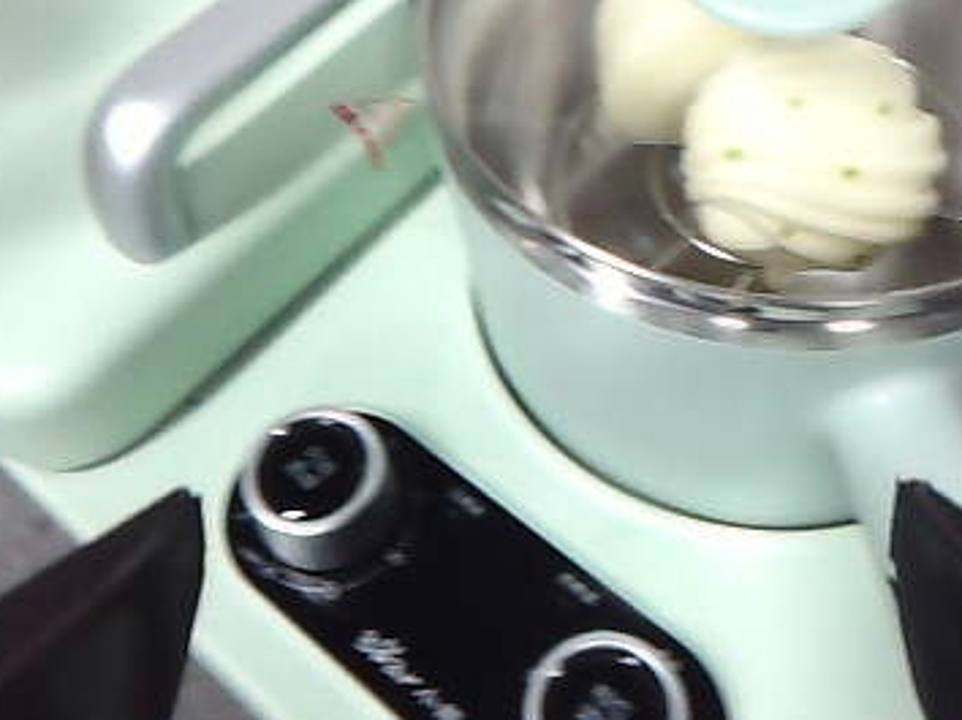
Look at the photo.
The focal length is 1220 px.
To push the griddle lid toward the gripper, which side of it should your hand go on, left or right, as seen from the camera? Left
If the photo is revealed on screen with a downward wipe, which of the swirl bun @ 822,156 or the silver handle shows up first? The silver handle
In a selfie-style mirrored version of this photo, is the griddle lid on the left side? No
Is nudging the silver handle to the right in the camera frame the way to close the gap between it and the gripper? Yes
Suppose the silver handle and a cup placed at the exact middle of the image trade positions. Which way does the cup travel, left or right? Left
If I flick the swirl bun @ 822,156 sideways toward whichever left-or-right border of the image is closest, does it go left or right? Right
